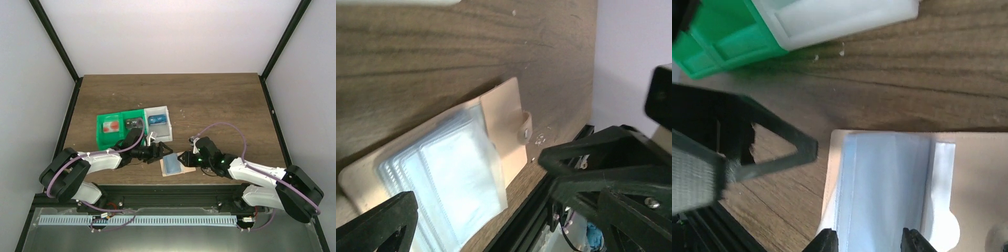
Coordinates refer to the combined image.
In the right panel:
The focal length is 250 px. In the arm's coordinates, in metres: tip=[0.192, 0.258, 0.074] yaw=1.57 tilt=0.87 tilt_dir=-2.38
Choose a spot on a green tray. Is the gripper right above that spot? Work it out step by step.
Green tray: pixel (719, 38)
Going straight down, the gripper lands at: (932, 228)
Offset right in the image ≈ -0.214 m
Offset up in the image ≈ 0.182 m
Image right, in the arm's axes = (cos(yaw), sin(yaw)) = (cos(1.57), sin(1.57)) = (0.001, 1.000)
Image up, in the arm's axes = (-sin(yaw), cos(yaw)) = (-1.000, 0.001)
Move = offset right · image right + offset up · image up = -0.214 · (0.001, 1.000) + 0.182 · (-1.000, 0.001) = (-0.182, -0.214) m
Goal = tip + move = (0.192, 0.258) + (-0.182, -0.214) = (0.010, 0.044) m
Length of the move = √((-0.182)² + (-0.214)²) = 0.281 m
Lined up (within 0.02 m)? 0.281 ≥ 0.02, so no
